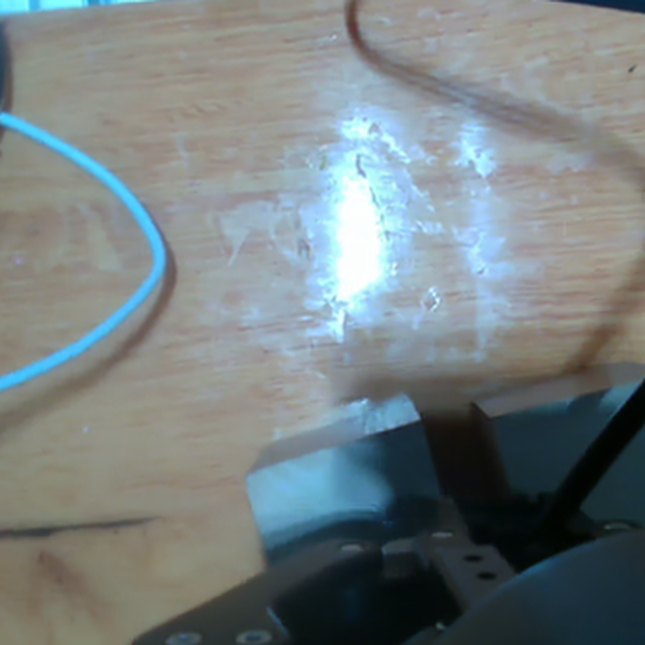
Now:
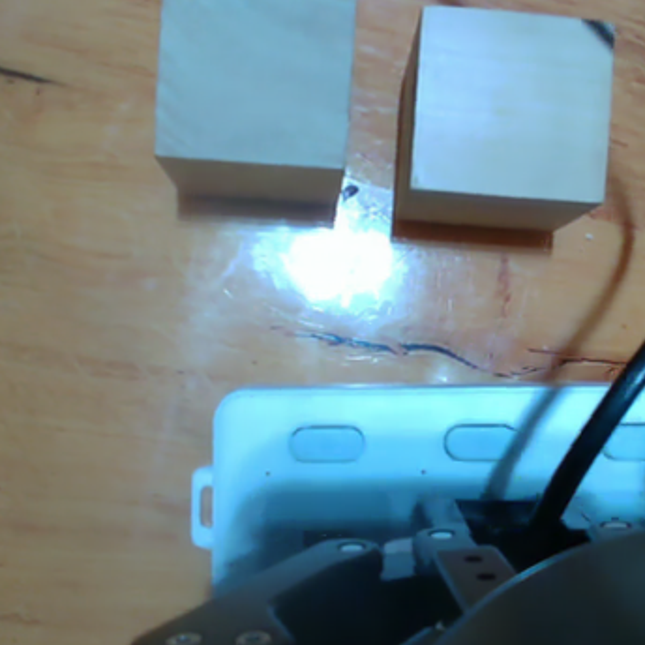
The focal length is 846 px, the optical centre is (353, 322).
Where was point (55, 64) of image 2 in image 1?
[149, 502]
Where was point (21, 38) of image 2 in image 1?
[111, 488]
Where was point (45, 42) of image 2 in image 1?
[134, 484]
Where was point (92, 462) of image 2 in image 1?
out of view
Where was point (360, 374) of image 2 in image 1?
out of view
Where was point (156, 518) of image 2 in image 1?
out of view
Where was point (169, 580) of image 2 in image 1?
out of view
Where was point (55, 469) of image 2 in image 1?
out of view
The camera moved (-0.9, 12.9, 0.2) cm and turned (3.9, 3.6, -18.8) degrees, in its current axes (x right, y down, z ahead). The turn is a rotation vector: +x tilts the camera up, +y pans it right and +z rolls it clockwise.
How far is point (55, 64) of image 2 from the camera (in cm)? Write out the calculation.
In image 1: (149, 502)
Lens distortion: small
Without the rotation = (149, 502) rotated by (-3.9, -3.6, 18.8) degrees = (31, 479)
Shift in y = 479 - 64 = 415 px
Pixels from centre = 479 - 322 = 157 px
Depth = (focal length * move down - pixels from centre * move ahead) / shift = (846 * 12.9 - 157 * 0.2) / 415 = (10913.4 - 31.4) / 415 = 10882 / 415 = 26.2 cm
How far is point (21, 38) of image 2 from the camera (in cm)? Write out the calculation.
In image 1: (111, 488)
Lens distortion: small
Without the rotation = (111, 488) rotated by (-3.9, -3.6, 18.8) degrees = (-2, 453)
Shift in y = 453 - 38 = 415 px
Pixels from centre = 453 - 322 = 131 px
Depth = (focal length * move down - pixels from centre * move ahead) / shift = (846 * 12.9 - 131 * 0.2) / 415 = (10913.4 - 26.2) / 415 = 10887.2 / 415 = 26.2 cm
